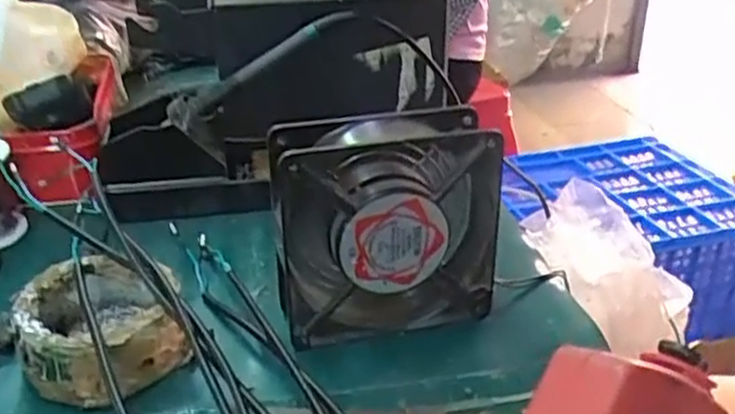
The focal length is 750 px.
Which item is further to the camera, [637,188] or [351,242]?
[637,188]

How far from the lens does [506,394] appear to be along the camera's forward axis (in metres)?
0.386

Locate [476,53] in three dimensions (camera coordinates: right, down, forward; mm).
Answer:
(226, -319, 1558)

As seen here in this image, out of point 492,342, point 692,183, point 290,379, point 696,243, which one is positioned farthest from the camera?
point 692,183

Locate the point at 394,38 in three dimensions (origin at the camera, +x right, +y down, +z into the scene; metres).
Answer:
(0.021, -0.130, 0.582)

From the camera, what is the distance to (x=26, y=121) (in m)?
0.517

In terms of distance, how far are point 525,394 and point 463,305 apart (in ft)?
0.229

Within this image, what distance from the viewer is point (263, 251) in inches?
19.53

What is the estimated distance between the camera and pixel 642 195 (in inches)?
52.90

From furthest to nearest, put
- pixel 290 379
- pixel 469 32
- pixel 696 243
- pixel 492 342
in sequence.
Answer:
pixel 469 32 → pixel 696 243 → pixel 492 342 → pixel 290 379

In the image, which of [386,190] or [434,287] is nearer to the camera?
[386,190]

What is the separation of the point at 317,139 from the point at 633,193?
3.535 feet

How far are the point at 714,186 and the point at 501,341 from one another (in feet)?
3.668

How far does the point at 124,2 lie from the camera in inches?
29.14

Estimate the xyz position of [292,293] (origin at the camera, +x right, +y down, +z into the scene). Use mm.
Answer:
(-40, 46, 403)

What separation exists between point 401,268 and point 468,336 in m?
0.060

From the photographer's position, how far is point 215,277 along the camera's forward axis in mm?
466

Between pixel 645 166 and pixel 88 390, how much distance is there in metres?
1.301

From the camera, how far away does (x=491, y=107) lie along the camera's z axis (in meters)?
1.601

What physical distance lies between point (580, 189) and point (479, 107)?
78.4 cm

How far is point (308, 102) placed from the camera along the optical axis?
0.628 m

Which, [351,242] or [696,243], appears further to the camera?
[696,243]

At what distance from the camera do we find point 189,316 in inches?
15.12
